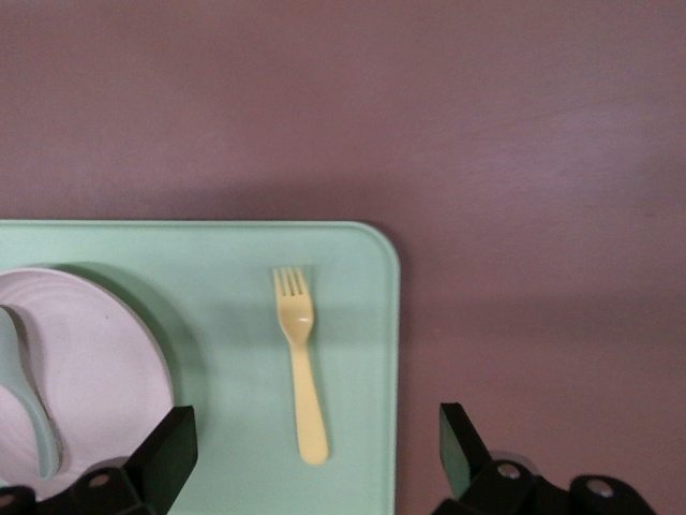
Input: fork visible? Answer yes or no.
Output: Yes.
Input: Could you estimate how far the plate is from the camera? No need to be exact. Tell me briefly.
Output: Somewhere near 33 cm.
